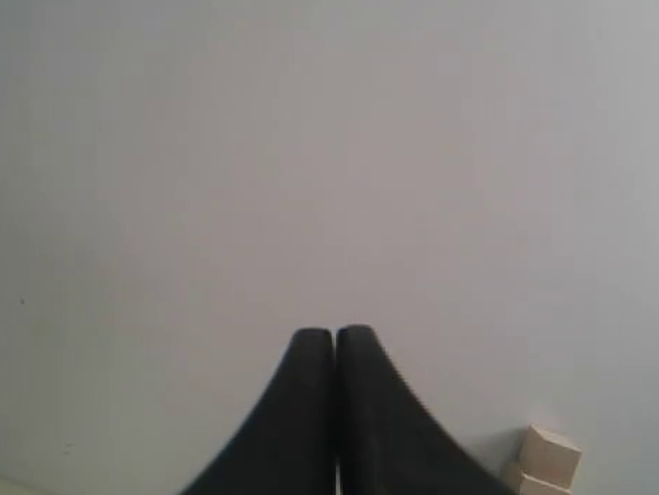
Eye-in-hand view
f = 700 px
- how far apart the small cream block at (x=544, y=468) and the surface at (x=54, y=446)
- 44.8 cm
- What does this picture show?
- A dark two-fingered gripper points toward a plain pale wall, with a few tan blocks stacked in the lower right corner.
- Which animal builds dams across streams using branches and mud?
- The beaver builds dams from branches and mud.
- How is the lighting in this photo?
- The lighting is dim and soft, giving the scene a greyish look.
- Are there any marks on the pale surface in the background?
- Yes, it is mostly plain but has a couple of tiny dark marks on the left side.
